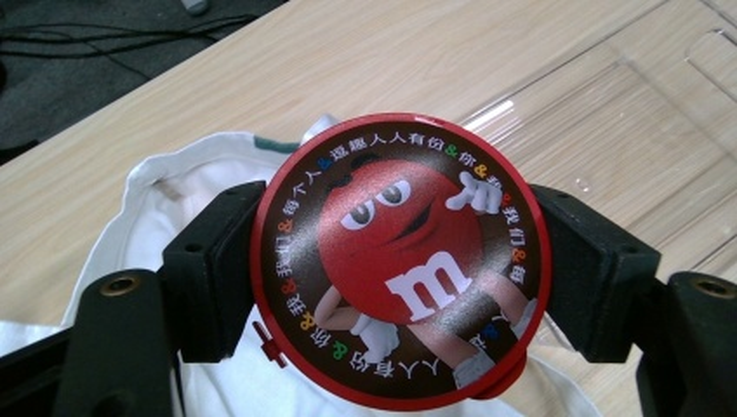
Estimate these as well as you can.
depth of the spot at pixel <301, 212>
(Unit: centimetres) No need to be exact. Roughly 7 centimetres
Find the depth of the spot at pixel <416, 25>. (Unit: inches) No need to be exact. Roughly 15 inches
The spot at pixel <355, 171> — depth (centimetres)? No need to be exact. Roughly 7 centimetres
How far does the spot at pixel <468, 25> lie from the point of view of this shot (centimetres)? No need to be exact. Roughly 38 centimetres
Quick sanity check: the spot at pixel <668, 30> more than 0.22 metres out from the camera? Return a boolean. True
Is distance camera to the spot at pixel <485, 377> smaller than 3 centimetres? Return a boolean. False
